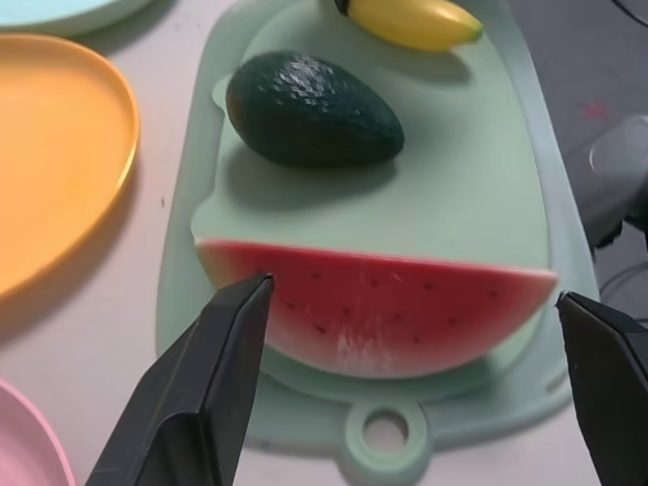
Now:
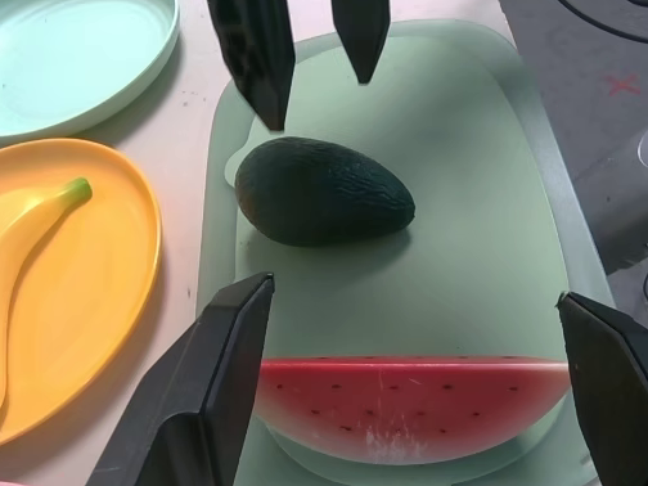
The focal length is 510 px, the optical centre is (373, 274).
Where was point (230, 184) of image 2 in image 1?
[218, 104]
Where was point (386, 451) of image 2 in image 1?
[355, 360]
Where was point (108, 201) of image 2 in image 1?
[82, 106]
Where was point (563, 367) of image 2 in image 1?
[541, 277]
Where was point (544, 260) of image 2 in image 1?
[517, 212]
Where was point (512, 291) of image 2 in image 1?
[485, 236]
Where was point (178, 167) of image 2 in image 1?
[159, 86]
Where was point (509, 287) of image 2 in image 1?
[483, 232]
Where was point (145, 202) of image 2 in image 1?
[124, 110]
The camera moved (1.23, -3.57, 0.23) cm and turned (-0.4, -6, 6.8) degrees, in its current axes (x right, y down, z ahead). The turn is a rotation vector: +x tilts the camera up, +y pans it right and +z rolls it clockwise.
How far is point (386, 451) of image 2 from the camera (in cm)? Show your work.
Same point in image 1: (355, 360)
Lens distortion: small
With the camera's turn undone = (355, 360) rotated by (0.4, 6, -6.8) degrees = (418, 355)
Disparity in y = 355 - 451 = -96 px
Pixels from centre = 355 - 274 = 81 px
Depth = (focal length * move down - pixels from centre * move ahead) / disparity = (510 * (-3.57) - 81 * 0.23) / (-96) = (-1820.7 - 18.63) / (-96) = -1839.33 / (-96) = 19.2 cm
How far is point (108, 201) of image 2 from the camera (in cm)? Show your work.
Same point in image 1: (82, 106)
Lens distortion: small
With the camera's turn undone = (82, 106) rotated by (0.4, 6, -6.8) degrees = (132, 142)
Disparity in y = 142 - 201 = -59 px
Pixels from centre = 142 - 274 = -132 px
Depth = (focal length * move down - pixels from centre * move ahead) / disparity = (510 * (-3.57) - (-132) * 0.23) / (-59) = (-1820.7 - (-30.36)) / (-59) = -1790.34 / (-59) = 30.3 cm
